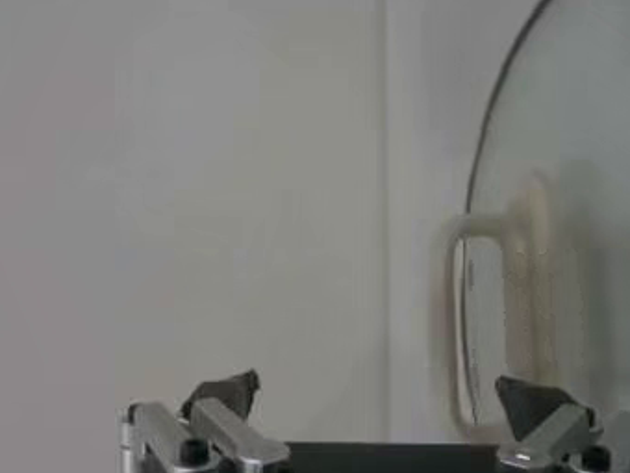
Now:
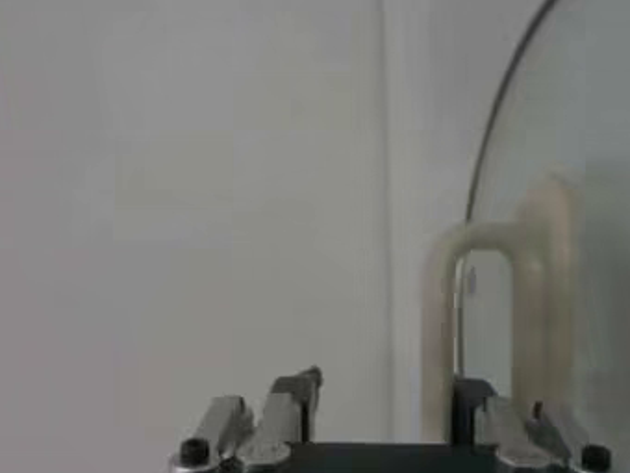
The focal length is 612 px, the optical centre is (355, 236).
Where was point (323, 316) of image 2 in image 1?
[326, 299]
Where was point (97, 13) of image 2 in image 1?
[123, 23]
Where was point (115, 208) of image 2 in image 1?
[139, 200]
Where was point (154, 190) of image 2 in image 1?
[174, 183]
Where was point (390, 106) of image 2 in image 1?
[389, 109]
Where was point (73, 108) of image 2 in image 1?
[101, 109]
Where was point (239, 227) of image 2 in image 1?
[251, 218]
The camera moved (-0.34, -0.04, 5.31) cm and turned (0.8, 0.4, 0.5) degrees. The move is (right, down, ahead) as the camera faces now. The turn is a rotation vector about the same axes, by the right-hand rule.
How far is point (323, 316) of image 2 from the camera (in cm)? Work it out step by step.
In image 1: (326, 299)
Lens distortion: small
Without the rotation = (326, 299) rotated by (-0.8, -0.4, -0.5) degrees = (322, 308)
Parallax in y = 308 - 316 = -8 px, too small to triangulate
Depth by eye ≈ 54.2 cm
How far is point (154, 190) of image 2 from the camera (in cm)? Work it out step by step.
In image 1: (174, 183)
Lens distortion: small
Without the rotation = (174, 183) rotated by (-0.8, -0.4, -0.5) degrees = (169, 193)
Parallax in x = 169 - 154 = 15 px
Pixels from centre = 169 - 355 = -186 px
Depth = (focal length * move right - pixels from centre * move ahead) / parallax = (612 * (-0.34) - (-186) * 5.31) / 15 = (-208.08 - (-987.66)) / 15 = 779.58 / 15 = 52.0 cm
